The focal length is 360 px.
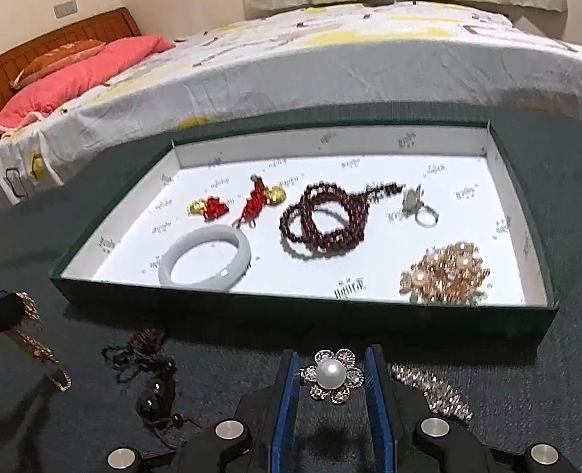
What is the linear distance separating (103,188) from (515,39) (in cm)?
69.3

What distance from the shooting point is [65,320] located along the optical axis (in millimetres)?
245

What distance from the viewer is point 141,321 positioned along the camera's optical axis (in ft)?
0.729

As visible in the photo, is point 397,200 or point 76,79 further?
point 76,79

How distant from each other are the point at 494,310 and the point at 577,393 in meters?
0.067

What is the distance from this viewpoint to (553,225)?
0.210 m

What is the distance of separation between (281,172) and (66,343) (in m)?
0.237

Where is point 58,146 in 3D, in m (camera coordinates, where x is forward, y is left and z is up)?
(0.758, 0.594, 0.237)

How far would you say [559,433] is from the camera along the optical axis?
0.359 feet

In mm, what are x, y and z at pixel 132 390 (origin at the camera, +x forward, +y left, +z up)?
(183, 95, -87)

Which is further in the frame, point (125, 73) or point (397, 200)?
point (125, 73)

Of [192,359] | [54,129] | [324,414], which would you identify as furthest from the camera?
[54,129]

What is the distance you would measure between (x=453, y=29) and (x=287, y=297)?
2.156ft

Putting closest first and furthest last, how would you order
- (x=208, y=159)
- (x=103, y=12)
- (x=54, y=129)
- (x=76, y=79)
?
(x=208, y=159) < (x=54, y=129) < (x=76, y=79) < (x=103, y=12)

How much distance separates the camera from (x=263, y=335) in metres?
0.195

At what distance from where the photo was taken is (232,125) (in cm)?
53.8

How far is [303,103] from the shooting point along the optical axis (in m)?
0.547

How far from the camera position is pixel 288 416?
0.084 metres

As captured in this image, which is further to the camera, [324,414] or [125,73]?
[125,73]

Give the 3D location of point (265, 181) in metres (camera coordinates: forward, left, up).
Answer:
(0.328, 0.023, 0.050)

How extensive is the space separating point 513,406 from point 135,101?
0.760m

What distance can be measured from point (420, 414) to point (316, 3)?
1.964 meters

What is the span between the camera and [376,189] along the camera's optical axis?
27.2 cm
